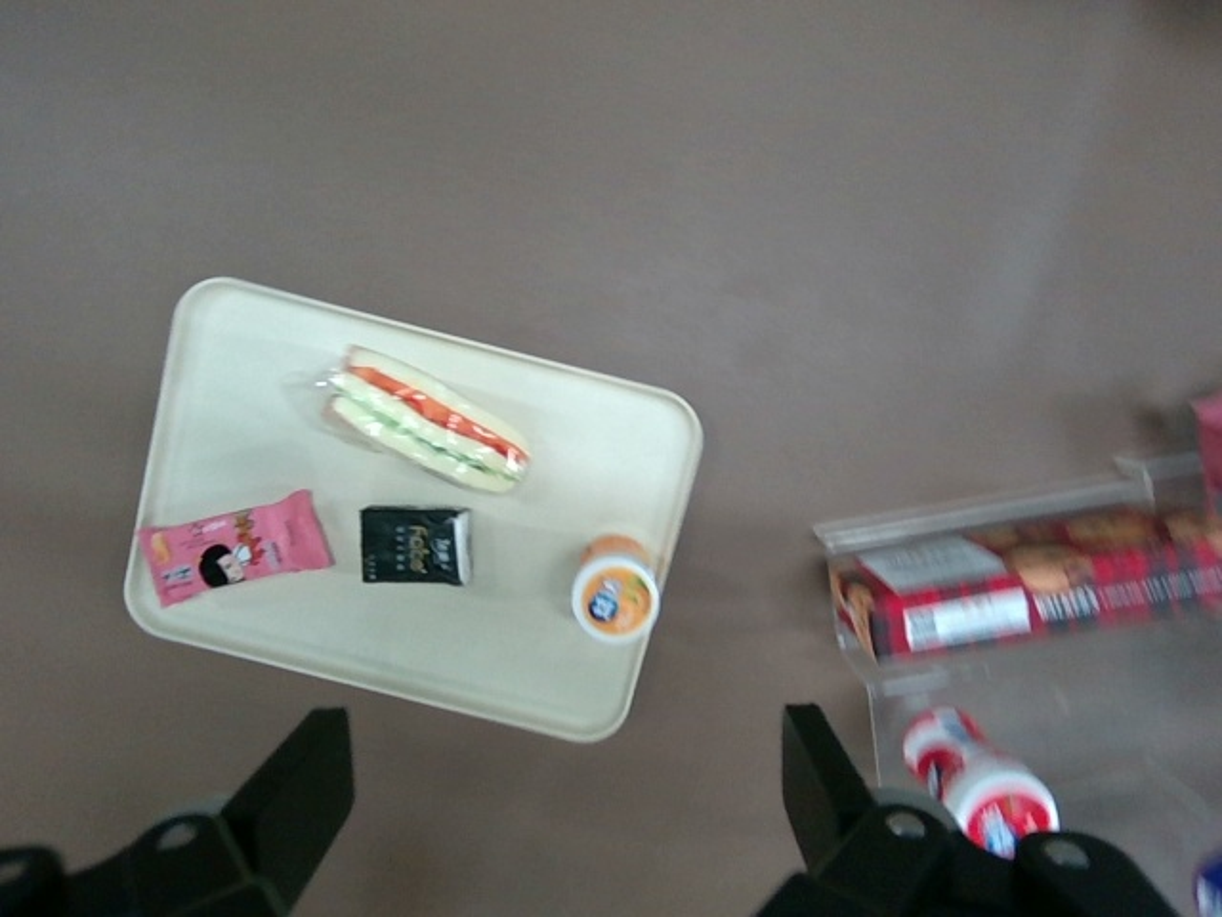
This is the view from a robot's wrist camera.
the small black packet at (409, 543) long side (centimeters) = 7.4
the glossy pink packet at (256, 543) depth (from camera) (centimeters) = 50.2
required jaw opening for the small black packet at (409, 543) (centimeters) = 5.1
